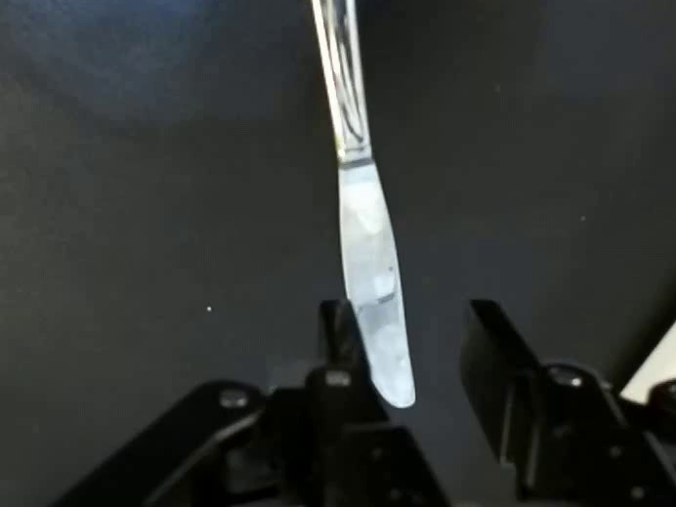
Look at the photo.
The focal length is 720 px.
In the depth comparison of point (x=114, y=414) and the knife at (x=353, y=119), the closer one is the knife at (x=353, y=119).
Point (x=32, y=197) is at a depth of 8.3 inches.
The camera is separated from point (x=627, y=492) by 3.6 inches.
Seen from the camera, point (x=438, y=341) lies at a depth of 10.2 inches.
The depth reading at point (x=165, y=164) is 8.2 inches.
